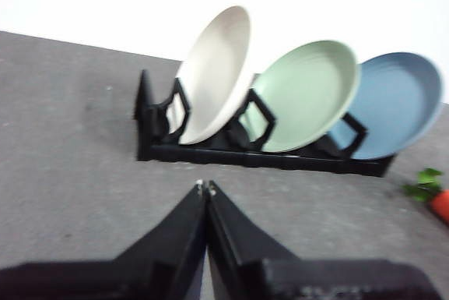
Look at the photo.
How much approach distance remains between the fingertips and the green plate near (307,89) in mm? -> 407
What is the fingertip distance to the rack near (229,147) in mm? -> 375
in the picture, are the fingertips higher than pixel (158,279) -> yes
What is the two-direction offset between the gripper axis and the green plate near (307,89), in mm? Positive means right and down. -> +155, +71
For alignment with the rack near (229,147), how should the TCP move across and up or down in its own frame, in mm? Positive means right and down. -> +35, +141
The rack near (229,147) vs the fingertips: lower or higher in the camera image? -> higher
